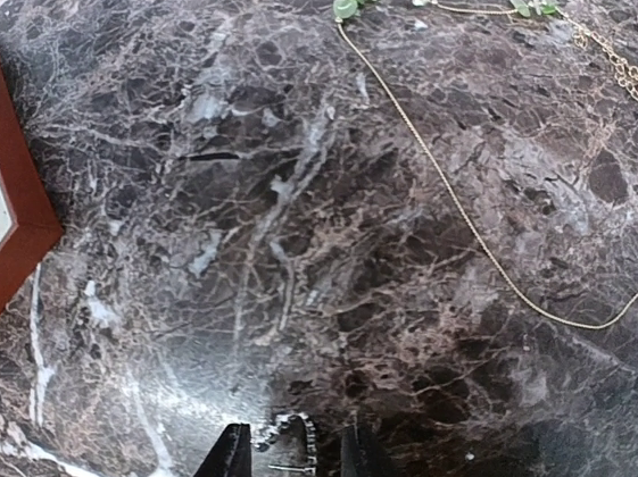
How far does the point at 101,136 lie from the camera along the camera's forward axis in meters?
0.129

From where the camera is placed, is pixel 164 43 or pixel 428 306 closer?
pixel 428 306

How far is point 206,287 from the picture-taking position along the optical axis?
115 mm

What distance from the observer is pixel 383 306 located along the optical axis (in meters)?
0.107

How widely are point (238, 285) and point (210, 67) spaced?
0.076 m

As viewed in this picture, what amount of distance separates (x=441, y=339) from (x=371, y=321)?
2.1 cm

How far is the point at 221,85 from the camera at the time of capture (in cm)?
12.3

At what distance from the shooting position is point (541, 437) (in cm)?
9.4

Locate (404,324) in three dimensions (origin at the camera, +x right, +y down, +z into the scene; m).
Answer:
(0.024, 0.024, 0.105)

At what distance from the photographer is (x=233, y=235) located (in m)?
0.116

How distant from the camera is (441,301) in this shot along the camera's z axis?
0.343 ft

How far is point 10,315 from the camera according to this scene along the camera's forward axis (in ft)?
0.420

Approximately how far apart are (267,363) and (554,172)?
0.104 m

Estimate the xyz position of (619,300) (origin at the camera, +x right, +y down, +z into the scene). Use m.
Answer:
(0.093, 0.019, 0.095)

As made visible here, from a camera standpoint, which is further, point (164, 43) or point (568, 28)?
point (164, 43)

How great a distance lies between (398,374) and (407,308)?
1.9cm

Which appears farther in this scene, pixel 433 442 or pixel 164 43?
pixel 164 43

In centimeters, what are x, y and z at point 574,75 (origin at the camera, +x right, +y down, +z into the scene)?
(8.7, -5.5, 10.5)

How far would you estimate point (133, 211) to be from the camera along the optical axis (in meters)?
0.122

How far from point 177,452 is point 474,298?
10.6 centimetres

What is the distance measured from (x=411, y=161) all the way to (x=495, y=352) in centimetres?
6.0
